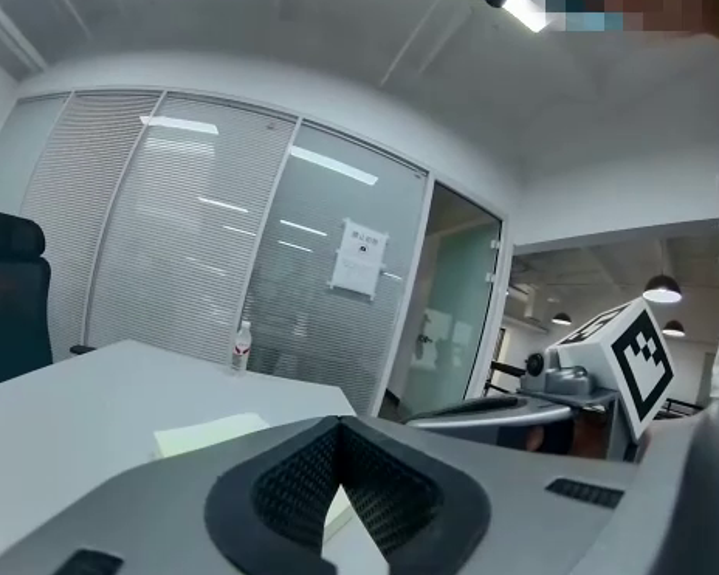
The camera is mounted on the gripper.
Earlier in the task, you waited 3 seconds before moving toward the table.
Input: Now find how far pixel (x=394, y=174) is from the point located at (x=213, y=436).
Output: Estimated: 187 cm.
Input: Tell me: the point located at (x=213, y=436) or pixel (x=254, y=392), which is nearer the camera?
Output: The point located at (x=213, y=436) sits closer.
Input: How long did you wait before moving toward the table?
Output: You waited 3 seconds.
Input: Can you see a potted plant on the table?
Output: No, there is no potted plant on the table.
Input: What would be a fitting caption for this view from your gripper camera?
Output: A gripper reaches over a white table in an office with glass partition walls.
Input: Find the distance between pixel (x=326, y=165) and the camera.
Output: I'd say 154 cm.
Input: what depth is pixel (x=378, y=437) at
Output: Approximately 8 cm.
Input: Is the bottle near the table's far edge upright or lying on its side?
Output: The bottle is standing upright.
